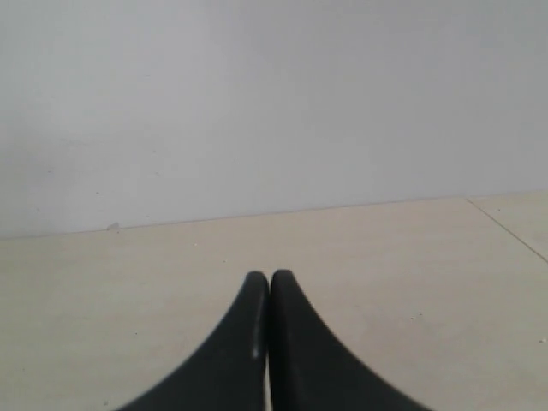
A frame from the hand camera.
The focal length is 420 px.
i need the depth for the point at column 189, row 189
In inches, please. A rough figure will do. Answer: 27in
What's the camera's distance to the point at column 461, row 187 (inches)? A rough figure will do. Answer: 28in
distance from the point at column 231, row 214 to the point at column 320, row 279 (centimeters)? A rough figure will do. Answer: 23cm
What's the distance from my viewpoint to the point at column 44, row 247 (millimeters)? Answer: 653mm
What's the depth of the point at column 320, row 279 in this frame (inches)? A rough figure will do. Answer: 20in
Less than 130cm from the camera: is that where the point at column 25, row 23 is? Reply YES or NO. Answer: YES
